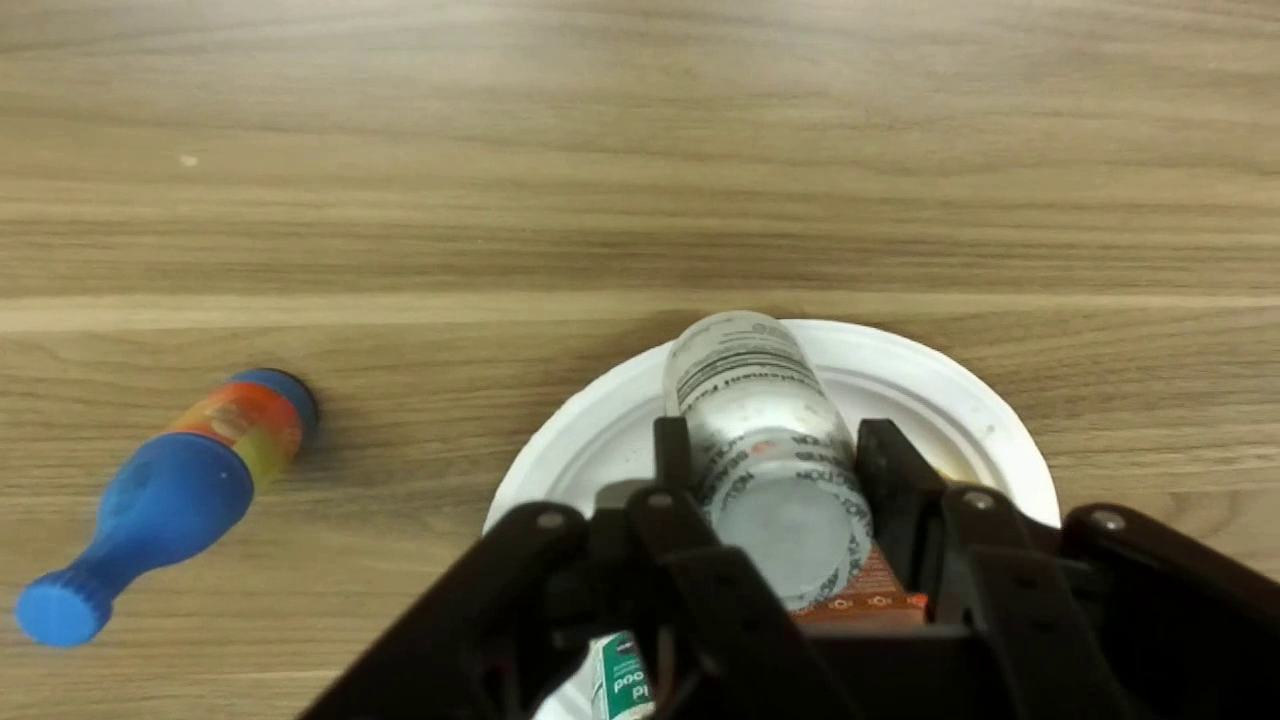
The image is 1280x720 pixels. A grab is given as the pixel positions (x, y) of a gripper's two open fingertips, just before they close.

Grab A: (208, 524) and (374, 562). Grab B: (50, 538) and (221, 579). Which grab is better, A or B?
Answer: B

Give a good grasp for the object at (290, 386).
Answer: [[78, 505], [197, 563]]

